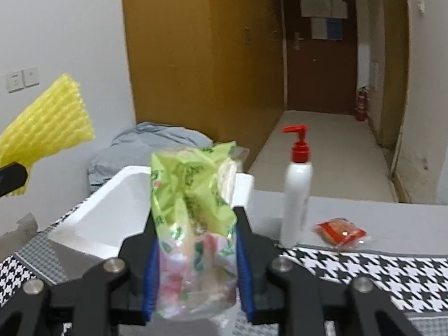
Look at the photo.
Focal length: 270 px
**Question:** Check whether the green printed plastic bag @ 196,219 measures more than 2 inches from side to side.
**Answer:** no

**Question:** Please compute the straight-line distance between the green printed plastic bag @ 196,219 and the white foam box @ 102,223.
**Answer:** It comes to 232 millimetres.

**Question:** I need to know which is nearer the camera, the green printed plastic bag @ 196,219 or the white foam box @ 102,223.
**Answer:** The closer one is the green printed plastic bag.

